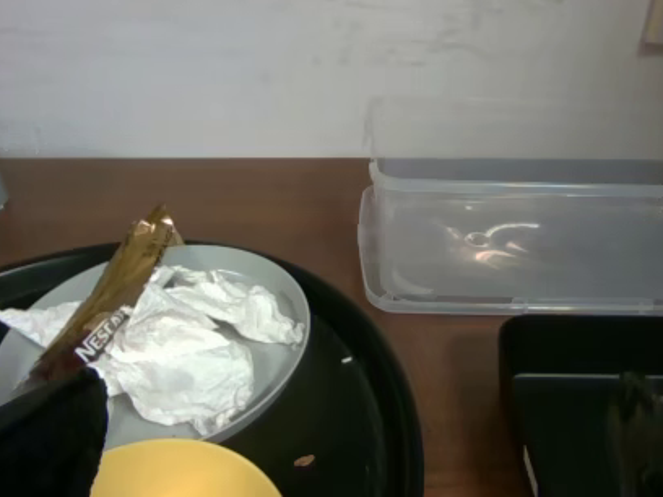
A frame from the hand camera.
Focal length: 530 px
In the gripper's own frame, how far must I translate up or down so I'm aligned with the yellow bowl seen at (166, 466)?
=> The gripper's vertical error to the yellow bowl seen at (166, 466), expressed in its own frame, is 12.4 cm down.
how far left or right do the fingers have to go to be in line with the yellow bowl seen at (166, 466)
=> To be in line with the yellow bowl seen at (166, 466), the fingertips should slide 8.0 cm left.
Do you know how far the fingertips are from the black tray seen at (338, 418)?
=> The distance from the fingertips to the black tray seen at (338, 418) is 22.0 cm.
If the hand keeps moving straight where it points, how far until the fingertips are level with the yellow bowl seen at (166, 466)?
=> The yellow bowl seen at (166, 466) lies ahead of the gripper tips, along the gripper axis, by 8.3 cm.
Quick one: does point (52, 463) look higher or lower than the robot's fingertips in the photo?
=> Point (52, 463) is lower in the photo.
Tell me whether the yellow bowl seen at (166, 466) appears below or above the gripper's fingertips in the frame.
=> In the frame, the yellow bowl seen at (166, 466) is below the gripper's fingertips.
